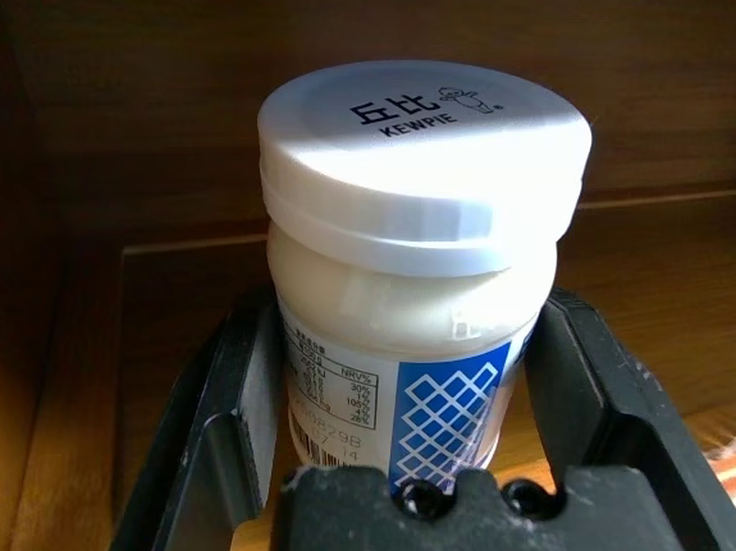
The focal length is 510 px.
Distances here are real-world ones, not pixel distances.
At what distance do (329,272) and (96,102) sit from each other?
6.98 inches

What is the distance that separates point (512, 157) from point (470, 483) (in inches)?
1.66

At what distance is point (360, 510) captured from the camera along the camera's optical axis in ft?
0.199

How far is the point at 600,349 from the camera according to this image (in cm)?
7.8

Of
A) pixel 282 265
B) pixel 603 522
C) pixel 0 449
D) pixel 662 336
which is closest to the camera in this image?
pixel 603 522

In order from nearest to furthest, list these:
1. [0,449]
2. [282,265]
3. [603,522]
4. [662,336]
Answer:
1. [603,522]
2. [282,265]
3. [0,449]
4. [662,336]

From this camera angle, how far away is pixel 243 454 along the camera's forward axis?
7.3cm

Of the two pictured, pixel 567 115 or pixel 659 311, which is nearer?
pixel 567 115

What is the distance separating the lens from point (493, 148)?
70 mm

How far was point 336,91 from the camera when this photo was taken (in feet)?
0.279

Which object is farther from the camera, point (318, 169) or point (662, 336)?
point (662, 336)

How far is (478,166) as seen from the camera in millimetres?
65

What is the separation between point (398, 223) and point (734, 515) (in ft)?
0.179

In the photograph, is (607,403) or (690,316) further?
(690,316)

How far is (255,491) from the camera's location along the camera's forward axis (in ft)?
0.256

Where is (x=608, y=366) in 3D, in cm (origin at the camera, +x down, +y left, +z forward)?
(1.4, -3.6, 7.5)

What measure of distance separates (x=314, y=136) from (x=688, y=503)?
0.222 ft

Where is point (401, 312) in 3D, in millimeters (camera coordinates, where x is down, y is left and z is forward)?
(5, -5, 71)

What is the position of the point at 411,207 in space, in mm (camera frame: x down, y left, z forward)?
(-8, -5, 61)

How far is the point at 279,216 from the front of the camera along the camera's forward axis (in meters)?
0.072

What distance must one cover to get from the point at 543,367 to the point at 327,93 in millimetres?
61

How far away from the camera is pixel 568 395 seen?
80 millimetres

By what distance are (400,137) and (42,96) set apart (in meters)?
0.184
